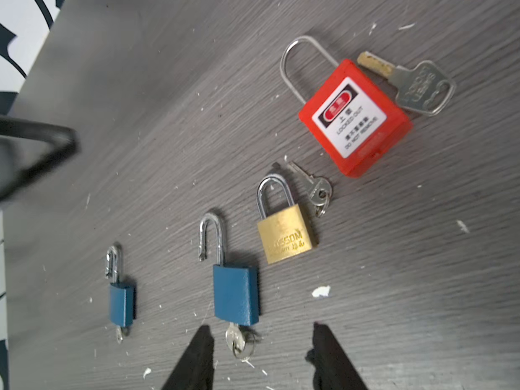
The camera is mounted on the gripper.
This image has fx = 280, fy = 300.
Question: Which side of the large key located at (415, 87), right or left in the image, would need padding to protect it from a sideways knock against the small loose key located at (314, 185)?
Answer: left

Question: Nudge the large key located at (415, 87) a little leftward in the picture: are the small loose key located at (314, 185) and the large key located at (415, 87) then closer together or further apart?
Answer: closer together

